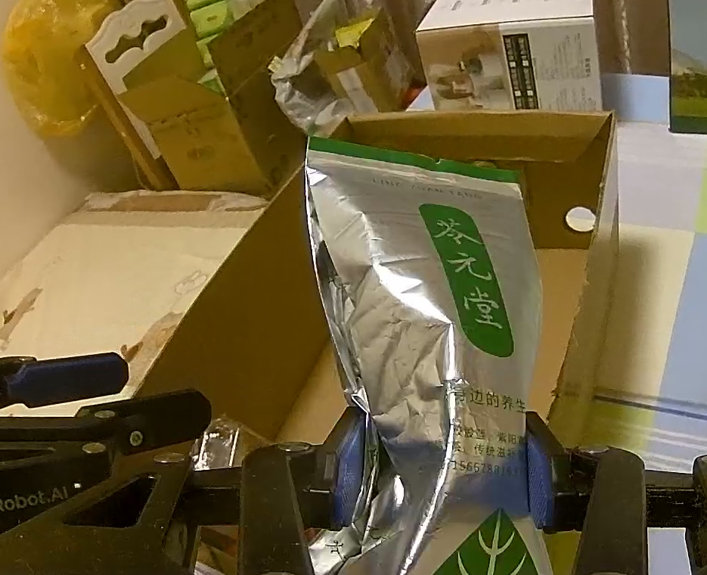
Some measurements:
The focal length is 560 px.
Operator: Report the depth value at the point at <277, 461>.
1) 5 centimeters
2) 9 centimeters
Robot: 2
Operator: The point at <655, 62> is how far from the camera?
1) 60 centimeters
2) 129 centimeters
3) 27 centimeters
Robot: 2
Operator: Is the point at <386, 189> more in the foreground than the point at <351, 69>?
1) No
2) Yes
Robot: 2
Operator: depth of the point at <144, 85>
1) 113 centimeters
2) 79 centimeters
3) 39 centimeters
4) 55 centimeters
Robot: 1
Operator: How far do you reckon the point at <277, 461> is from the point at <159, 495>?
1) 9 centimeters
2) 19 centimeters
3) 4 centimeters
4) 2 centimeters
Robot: 4
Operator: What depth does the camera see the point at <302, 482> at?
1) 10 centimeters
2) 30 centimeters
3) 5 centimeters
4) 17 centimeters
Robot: 1
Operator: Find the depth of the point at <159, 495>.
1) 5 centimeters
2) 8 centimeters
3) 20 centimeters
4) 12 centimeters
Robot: 2
